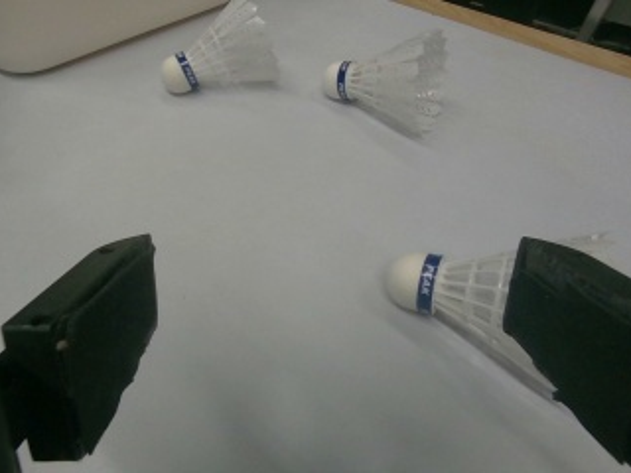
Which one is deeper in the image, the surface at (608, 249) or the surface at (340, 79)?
The surface at (340, 79)
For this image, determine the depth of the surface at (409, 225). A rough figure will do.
Approximately 23 cm
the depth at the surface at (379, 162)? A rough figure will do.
Approximately 26 cm
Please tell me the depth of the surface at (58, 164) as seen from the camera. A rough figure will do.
Approximately 24 cm
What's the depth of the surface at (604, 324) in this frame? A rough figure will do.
Approximately 7 cm
